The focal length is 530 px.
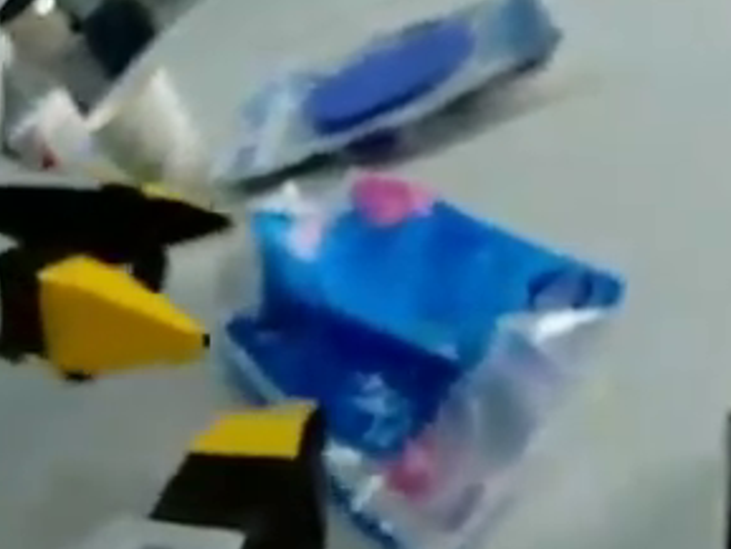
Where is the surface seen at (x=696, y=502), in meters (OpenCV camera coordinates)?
(0.076, 0.061, 0.107)

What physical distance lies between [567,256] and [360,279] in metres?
0.072

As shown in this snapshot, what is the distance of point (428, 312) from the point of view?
0.586 feet

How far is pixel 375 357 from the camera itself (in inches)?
6.34

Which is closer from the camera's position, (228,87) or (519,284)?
(519,284)

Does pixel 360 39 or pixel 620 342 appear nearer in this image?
pixel 620 342

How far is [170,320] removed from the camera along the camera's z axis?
0.132m

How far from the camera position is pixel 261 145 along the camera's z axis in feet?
1.061

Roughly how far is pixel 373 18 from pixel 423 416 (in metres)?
0.354

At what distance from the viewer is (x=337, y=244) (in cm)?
20.9

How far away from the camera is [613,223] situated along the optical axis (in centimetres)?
17.1

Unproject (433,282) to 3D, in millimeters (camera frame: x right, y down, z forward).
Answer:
(24, 3, 186)

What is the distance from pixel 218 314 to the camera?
25.7 centimetres

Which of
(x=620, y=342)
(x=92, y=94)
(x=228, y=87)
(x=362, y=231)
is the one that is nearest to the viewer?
(x=620, y=342)

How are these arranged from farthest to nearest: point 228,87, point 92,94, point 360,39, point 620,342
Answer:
point 92,94, point 228,87, point 360,39, point 620,342

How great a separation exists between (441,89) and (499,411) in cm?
18.2

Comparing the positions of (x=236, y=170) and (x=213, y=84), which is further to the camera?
(x=213, y=84)

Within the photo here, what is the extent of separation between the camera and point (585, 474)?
12.9 centimetres

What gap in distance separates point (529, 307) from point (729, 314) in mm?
60

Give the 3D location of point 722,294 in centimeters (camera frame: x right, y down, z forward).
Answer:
(10.3, 1.0, 13.3)

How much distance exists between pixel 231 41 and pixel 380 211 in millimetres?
485

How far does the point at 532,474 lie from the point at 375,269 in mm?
92

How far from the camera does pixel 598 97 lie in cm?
21.3
